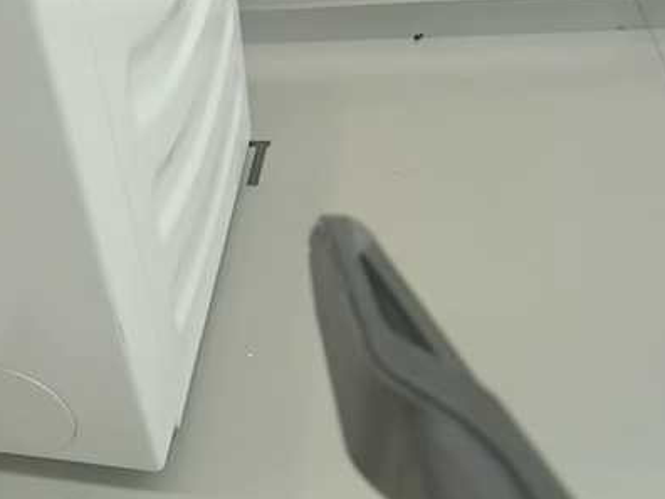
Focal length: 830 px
What is the depth value of pixel column 514, row 22?
~1181 mm.
which is nearer, pixel column 383, row 37 or pixel column 635, row 378
Pixel column 635, row 378.
Say how far pixel column 440, row 217 is from pixel column 514, row 22.
~429 mm.
Can you tell how far pixel column 440, row 217 is from the camera?
~882 mm.
pixel column 17, row 269 vs pixel column 170, row 362, which is further away
Pixel column 170, row 362.
Estimate the camera's range to pixel column 261, row 68.
~1114 mm.
How far from pixel column 261, row 68 is pixel column 17, row 269?
~693 mm.
